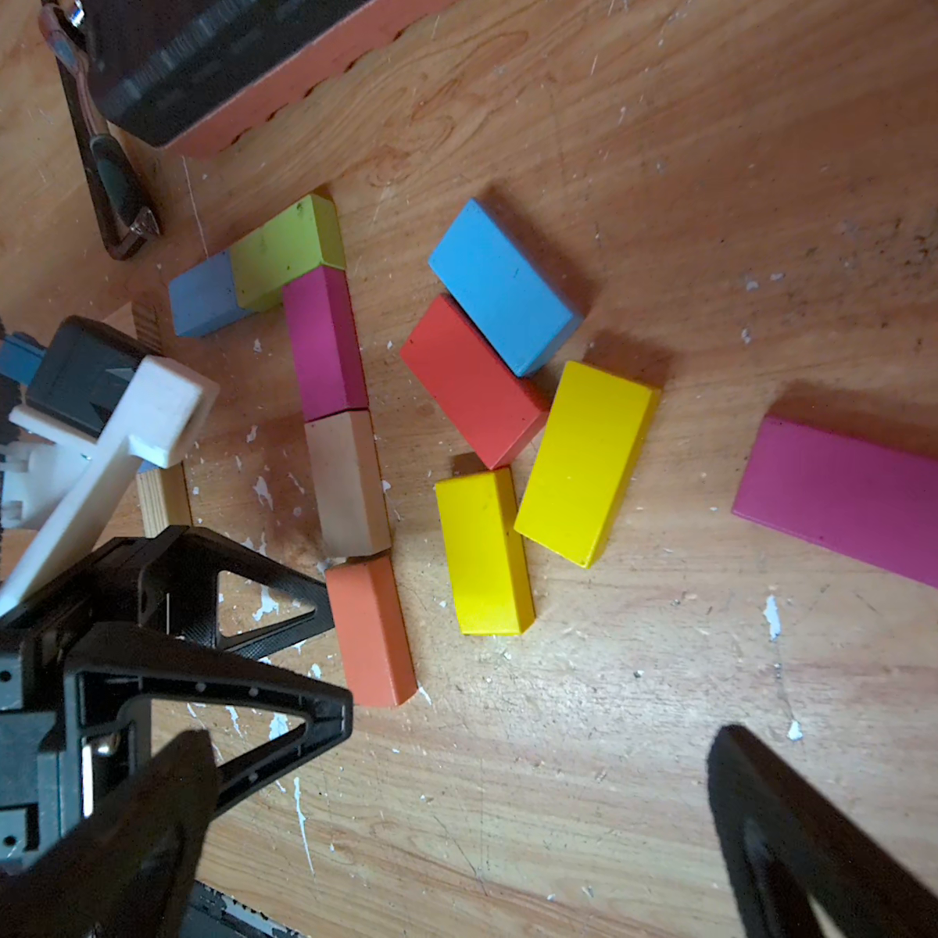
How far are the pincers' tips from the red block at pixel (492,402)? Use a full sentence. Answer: The distance from the fingertips to the red block at pixel (492,402) is 12.2 centimeters.
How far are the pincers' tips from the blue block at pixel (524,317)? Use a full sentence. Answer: The distance from the fingertips to the blue block at pixel (524,317) is 13.4 centimeters.
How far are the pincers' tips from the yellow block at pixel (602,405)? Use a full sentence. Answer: The distance from the fingertips to the yellow block at pixel (602,405) is 11.1 centimeters.
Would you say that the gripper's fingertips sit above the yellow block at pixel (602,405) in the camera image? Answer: No.
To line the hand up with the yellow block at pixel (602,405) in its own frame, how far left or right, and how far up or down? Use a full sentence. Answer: To line the gripper up with the yellow block at pixel (602,405) in its own frame, it should move 4.3 centimeters to the right and 2.6 centimeters up.
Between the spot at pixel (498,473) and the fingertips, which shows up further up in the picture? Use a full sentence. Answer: The spot at pixel (498,473) is further up in the picture.
